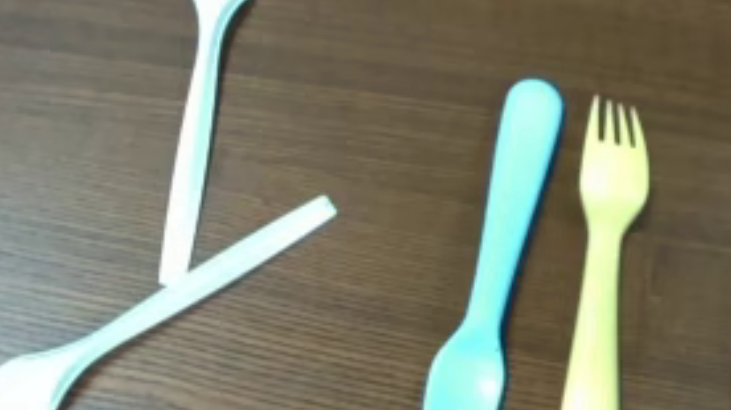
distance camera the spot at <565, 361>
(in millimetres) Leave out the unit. 299
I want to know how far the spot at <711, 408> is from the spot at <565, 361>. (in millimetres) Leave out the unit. 54
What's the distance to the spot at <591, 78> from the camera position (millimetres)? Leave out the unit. 342
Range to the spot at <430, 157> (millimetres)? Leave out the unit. 326
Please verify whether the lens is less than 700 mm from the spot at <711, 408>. Yes.
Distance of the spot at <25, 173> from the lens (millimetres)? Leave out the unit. 315
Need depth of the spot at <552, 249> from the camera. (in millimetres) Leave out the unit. 314
